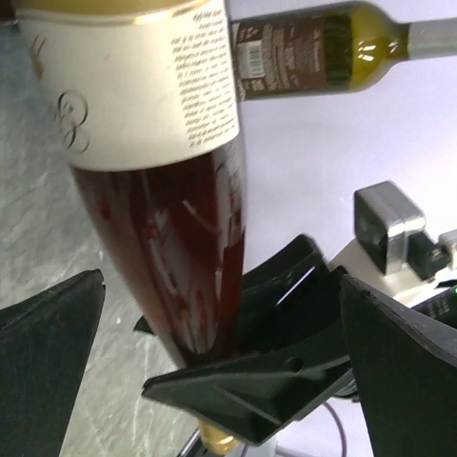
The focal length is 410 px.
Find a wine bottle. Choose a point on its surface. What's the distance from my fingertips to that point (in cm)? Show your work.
Where the fingertips would meet: pixel (219, 279), depth ~ 14.9 cm
Wine bottle: pixel (131, 57), depth ~ 12.6 cm
Ahead = object depth - fingertip depth = 12.6 - 14.9 = -2.3 cm
Right of the fingertips ~ -2.6 cm
Down from the fingertips ~ -7.1 cm
Total distance = sqrt(ahead**2 + right**2 + down**2) = sqrt((-2.3)**2 + (-2.6)**2 + (-7.1)**2) = 7.9 cm
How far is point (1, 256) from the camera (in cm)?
27.1
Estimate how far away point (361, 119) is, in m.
0.52
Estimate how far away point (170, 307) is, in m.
0.19
